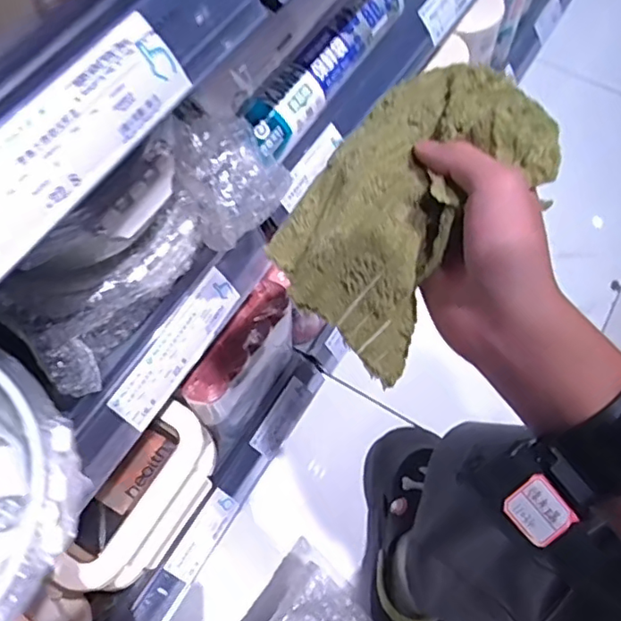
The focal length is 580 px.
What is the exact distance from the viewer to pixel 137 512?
1.668ft

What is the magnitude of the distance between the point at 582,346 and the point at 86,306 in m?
0.282

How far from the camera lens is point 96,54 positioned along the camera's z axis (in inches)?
9.86

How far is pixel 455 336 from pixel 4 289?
0.279 m

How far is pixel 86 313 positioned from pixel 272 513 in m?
0.509

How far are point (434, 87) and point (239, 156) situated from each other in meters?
0.126

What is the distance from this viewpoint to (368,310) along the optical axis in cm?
31.4

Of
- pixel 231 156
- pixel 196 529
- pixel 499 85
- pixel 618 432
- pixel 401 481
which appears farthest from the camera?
pixel 401 481

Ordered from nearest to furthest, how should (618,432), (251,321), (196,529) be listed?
(618,432)
(251,321)
(196,529)

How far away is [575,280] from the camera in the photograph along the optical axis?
1.022 metres

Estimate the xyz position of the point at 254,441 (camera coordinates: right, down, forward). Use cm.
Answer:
(-6.4, 14.9, 65.0)

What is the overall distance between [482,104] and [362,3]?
0.894 ft

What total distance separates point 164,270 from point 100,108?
0.147 m

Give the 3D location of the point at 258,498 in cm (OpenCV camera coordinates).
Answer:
(-7.1, 25.9, 79.0)

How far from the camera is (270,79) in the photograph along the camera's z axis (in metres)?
0.477

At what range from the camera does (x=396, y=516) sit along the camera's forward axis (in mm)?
711

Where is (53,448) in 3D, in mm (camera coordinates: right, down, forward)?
(-120, 64, 268)

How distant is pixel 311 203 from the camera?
0.336 meters

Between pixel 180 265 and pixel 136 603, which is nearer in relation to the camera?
pixel 180 265

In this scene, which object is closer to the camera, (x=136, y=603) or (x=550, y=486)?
(x=550, y=486)

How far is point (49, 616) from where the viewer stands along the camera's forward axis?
0.461 metres

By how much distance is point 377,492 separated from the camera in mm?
765

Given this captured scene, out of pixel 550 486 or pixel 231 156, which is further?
pixel 231 156
